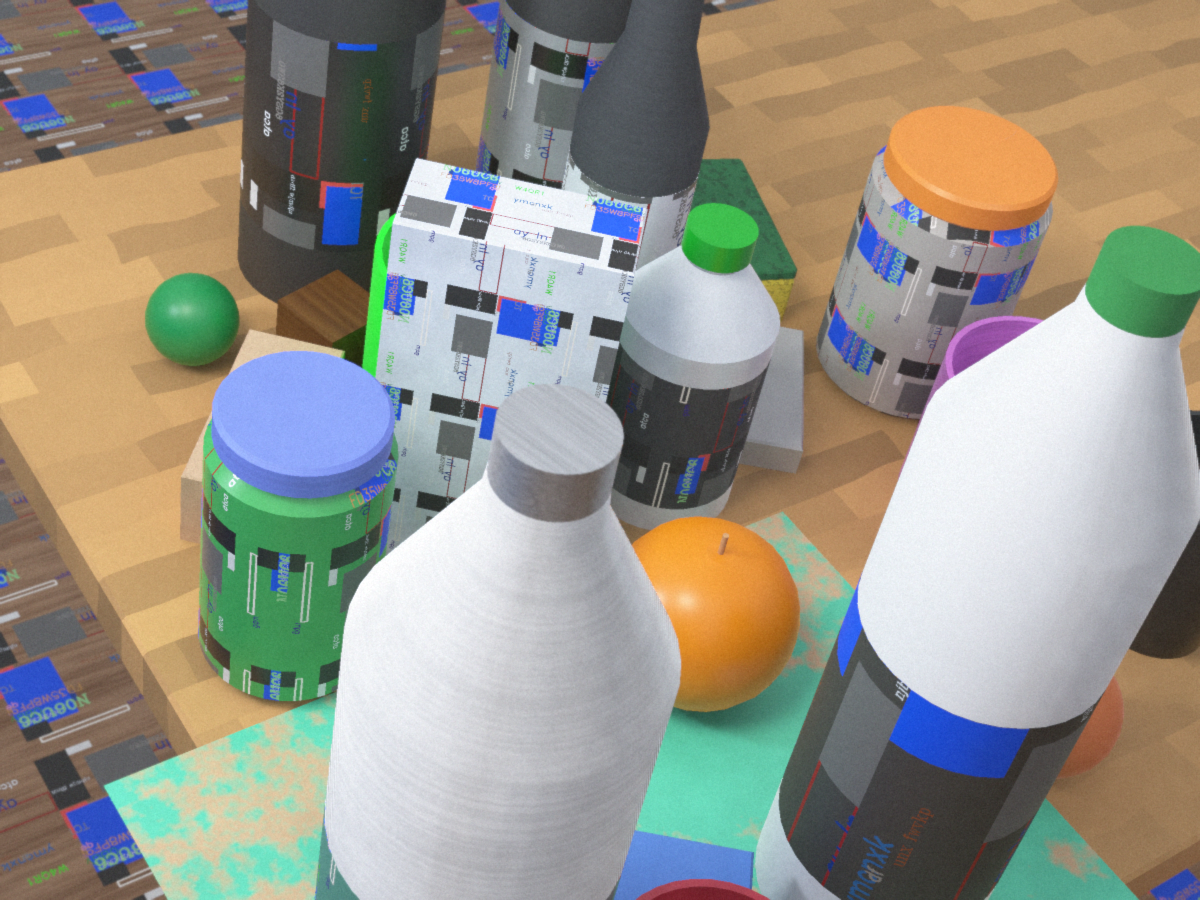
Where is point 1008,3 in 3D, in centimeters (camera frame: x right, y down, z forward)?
(27.2, -29.7, 125.6)

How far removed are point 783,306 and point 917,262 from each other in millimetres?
109

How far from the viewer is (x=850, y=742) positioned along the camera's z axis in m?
0.640

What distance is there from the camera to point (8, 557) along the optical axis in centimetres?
188.9

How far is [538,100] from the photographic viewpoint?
88.1cm

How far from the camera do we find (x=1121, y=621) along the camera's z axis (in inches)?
22.53

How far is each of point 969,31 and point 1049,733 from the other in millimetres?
719

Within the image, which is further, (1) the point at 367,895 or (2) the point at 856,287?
(2) the point at 856,287

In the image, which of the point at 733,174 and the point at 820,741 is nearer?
the point at 820,741

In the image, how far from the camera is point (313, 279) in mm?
906

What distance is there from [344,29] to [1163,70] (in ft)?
2.085

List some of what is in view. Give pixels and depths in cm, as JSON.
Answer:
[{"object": "bottle", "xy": [998, 595], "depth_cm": 56.3}]

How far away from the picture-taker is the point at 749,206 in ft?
3.218

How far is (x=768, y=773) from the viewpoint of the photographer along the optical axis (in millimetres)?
767

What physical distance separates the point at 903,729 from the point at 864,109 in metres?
0.599

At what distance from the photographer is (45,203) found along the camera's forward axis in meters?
0.947

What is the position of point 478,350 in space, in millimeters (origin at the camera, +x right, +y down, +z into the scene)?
(-47, -38, 729)

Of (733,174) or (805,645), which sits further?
(733,174)
